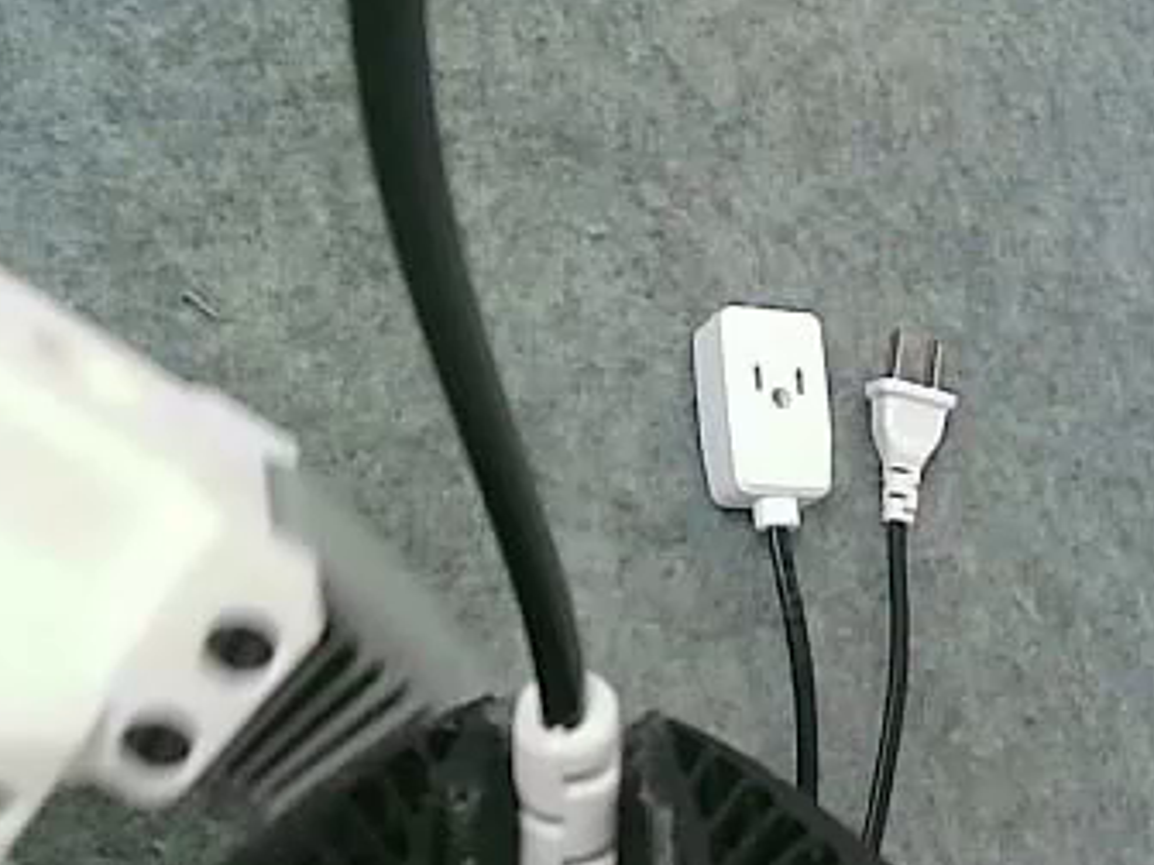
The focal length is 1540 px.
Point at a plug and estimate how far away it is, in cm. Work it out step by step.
Position in the image: (764, 358)
Edges: (762, 310), (762, 526)
Size in the image = 526 - 310 = 216 px
True size ≈ 5.6 cm
Distance = focal length × true size / size in the image = 1540 × 5.6 / 216 = 39.9 cm
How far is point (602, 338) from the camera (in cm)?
39.7
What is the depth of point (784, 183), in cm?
43.2
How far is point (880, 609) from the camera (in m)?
0.415
